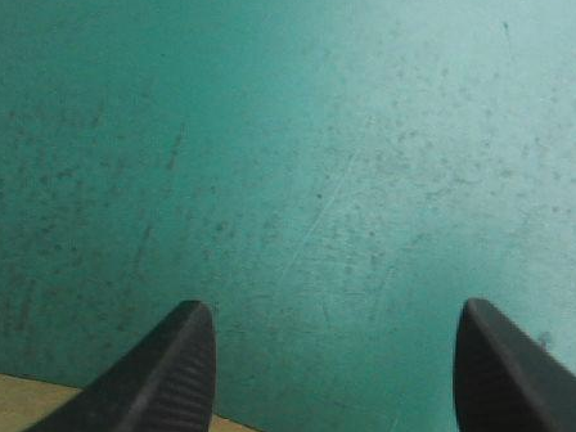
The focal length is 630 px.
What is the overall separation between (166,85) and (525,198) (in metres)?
0.186

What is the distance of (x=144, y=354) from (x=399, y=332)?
20.8 centimetres

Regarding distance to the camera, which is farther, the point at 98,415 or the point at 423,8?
the point at 423,8

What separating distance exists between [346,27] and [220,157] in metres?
0.090

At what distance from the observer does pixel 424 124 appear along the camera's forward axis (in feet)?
0.965

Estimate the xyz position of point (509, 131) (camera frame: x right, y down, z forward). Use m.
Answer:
(0.101, -0.038, 0.284)

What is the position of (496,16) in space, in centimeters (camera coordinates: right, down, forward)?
(9.8, -9.4, 28.9)

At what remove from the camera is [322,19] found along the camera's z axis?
311mm

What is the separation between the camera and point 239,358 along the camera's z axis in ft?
1.017

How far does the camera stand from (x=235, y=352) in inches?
12.24

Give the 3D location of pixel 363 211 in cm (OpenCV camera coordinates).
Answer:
(3.6, -0.2, 29.9)

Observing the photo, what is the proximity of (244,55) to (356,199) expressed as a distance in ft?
0.308

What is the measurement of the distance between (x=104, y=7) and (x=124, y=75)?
40 millimetres

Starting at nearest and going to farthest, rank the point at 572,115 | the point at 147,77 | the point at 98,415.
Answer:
the point at 98,415 → the point at 572,115 → the point at 147,77

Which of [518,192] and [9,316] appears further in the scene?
[9,316]

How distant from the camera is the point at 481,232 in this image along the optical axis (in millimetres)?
285

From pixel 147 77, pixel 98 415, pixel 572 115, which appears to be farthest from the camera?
pixel 147 77

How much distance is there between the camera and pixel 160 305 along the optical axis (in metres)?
0.322

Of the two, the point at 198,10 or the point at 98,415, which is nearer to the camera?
the point at 98,415

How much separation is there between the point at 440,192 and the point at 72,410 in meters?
0.230

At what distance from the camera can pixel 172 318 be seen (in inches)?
4.44

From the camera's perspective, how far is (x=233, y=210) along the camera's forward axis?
0.316 meters

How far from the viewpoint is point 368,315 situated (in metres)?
0.295
